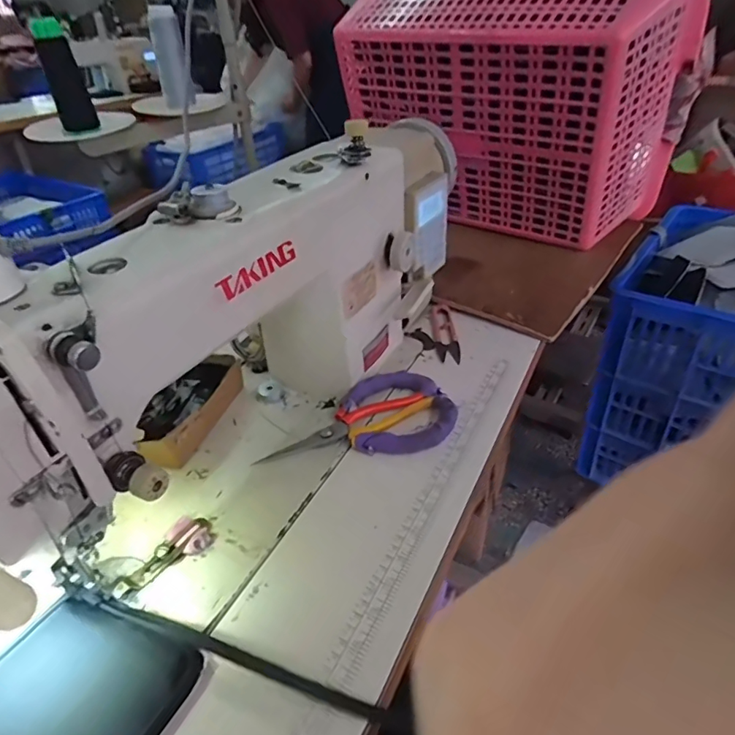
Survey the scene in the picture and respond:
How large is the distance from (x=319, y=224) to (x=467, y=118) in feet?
1.431

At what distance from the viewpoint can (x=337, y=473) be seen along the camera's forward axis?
17.53 inches

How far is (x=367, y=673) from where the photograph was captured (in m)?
0.315

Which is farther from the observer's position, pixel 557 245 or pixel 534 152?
pixel 557 245

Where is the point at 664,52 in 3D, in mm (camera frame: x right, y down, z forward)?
(370, -392, 637)

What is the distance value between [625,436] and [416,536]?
2.156 ft

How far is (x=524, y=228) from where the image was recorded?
2.641 ft

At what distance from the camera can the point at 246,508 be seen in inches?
16.50

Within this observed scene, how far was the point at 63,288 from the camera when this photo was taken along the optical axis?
0.270 meters

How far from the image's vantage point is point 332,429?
478 mm

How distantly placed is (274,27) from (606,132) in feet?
7.362

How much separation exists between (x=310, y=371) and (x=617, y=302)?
0.524 metres

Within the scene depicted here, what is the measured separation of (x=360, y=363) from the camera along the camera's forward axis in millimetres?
529

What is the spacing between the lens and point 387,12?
74.0 cm

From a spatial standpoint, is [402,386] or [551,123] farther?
[551,123]

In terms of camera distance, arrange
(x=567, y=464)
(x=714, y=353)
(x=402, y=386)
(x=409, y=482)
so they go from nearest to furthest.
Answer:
(x=409, y=482) → (x=402, y=386) → (x=714, y=353) → (x=567, y=464)

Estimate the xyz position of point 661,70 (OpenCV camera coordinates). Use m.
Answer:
(0.376, -0.379, 0.653)

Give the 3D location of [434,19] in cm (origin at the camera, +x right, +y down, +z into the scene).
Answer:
(9.0, -47.1, 69.3)

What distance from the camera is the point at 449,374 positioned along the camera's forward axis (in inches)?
21.82

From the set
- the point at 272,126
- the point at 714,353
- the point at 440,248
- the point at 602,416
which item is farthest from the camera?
the point at 272,126

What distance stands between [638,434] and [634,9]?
2.134 ft

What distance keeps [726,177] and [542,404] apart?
0.930 metres
